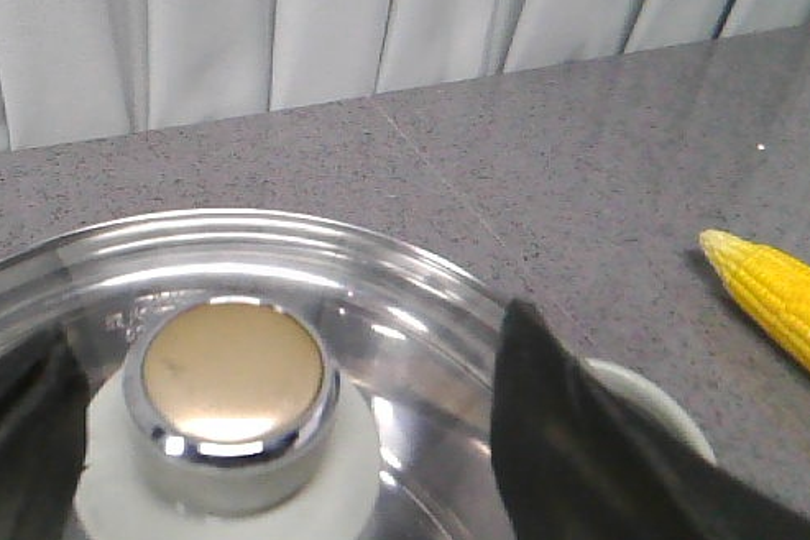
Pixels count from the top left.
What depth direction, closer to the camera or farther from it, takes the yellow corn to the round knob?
closer
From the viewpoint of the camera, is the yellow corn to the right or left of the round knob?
right
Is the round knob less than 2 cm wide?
no
